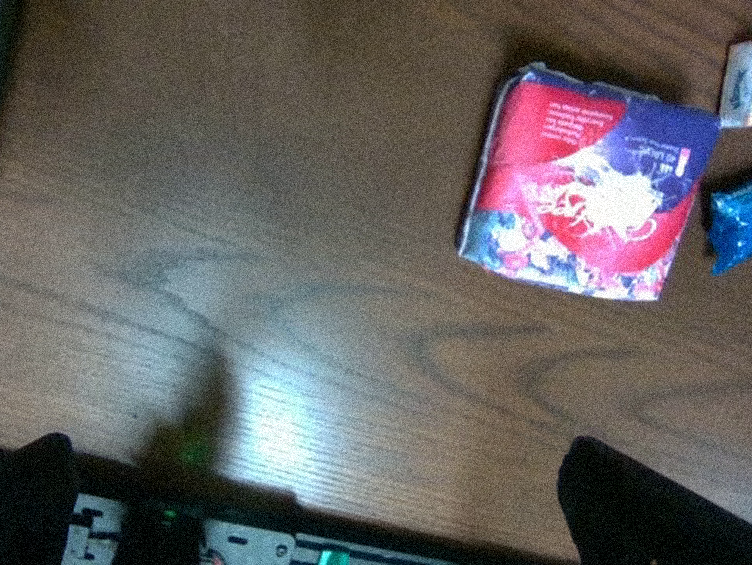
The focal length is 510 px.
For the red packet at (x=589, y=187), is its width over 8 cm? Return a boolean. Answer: true
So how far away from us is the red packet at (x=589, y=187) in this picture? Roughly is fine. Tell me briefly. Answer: I'd say 30 cm.
